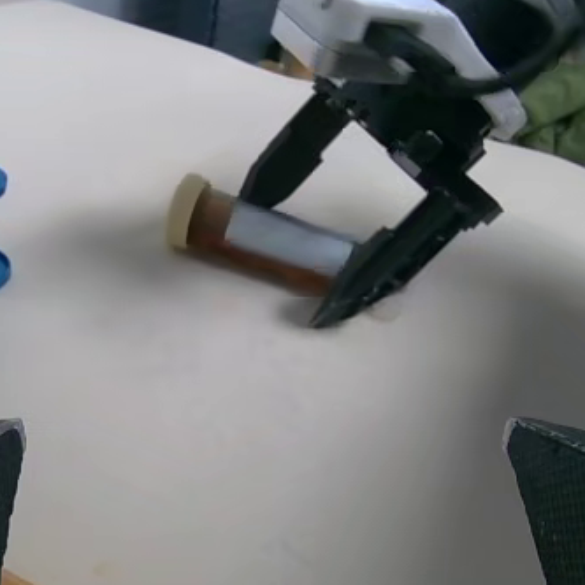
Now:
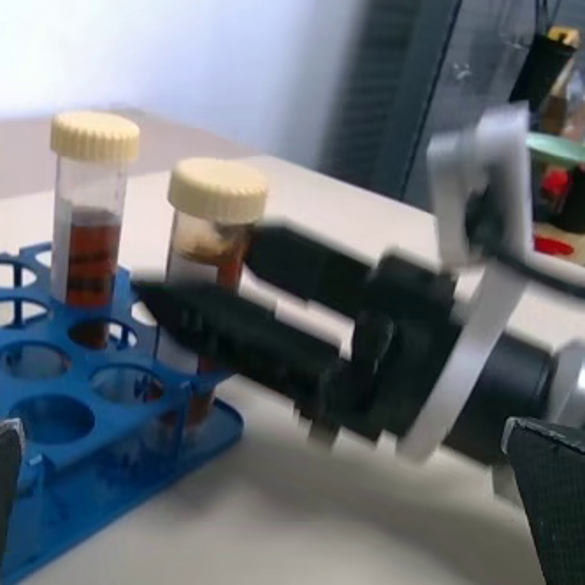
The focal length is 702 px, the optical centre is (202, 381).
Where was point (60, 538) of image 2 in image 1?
out of view
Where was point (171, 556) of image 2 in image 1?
out of view
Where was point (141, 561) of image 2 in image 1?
out of view
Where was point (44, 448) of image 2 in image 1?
out of view
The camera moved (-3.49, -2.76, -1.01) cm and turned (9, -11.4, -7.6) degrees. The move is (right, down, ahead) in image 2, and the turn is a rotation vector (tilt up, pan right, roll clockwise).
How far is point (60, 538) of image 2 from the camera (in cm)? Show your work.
In image 1: out of view, so can't triangulate
Depth by eye: about 23.8 cm
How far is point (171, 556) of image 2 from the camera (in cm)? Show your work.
In image 1: out of view, so can't triangulate
Depth by eye: about 24.5 cm
